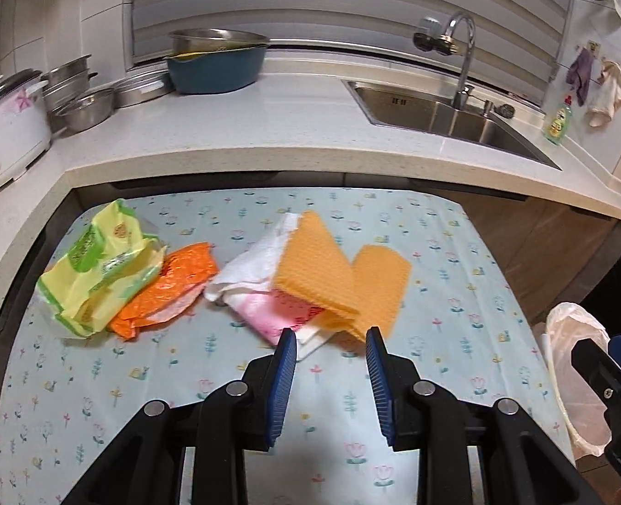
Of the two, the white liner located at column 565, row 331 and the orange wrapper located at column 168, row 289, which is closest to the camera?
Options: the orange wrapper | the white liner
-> the orange wrapper
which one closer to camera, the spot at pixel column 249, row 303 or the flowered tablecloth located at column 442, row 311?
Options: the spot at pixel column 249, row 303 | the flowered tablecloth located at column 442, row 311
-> the spot at pixel column 249, row 303
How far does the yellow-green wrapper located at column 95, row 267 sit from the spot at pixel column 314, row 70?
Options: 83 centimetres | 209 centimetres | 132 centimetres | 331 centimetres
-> 83 centimetres
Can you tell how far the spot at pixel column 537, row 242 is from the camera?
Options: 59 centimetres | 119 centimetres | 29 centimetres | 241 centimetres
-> 59 centimetres
